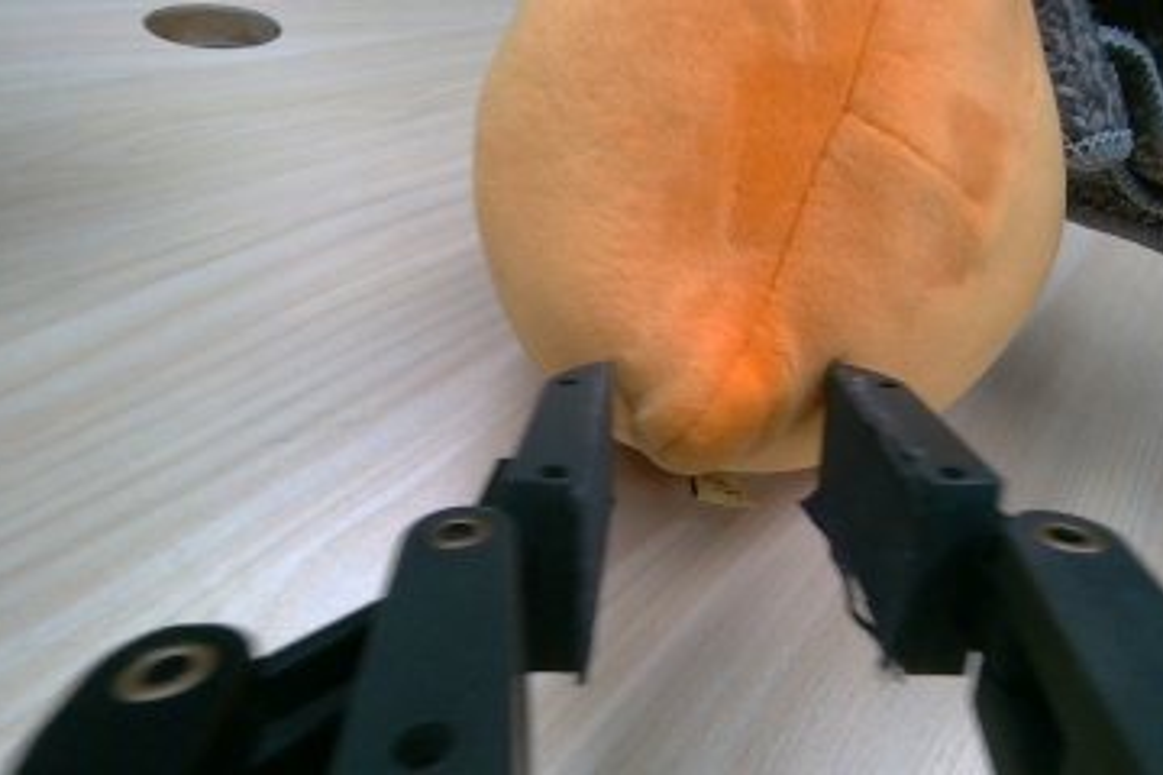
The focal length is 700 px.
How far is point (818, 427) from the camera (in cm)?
11.4
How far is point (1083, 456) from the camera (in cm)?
20.2
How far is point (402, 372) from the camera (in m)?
0.172
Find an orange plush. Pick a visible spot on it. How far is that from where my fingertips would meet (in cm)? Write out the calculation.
Where the fingertips would meet: pixel (718, 434), depth ≈ 11.4 cm
Orange plush: pixel (770, 166), depth ≈ 9.6 cm
Forward = object depth - fingertip depth = 9.6 - 11.4 = -1.8 cm
Right of the fingertips ≈ 0.6 cm
Down from the fingertips ≈ -3.8 cm
Total distance = sqrt(forward^2 + right^2 + down^2) = sqrt((-1.8)^2 + 0.6^2 + (-3.8)^2) = 4.2 cm
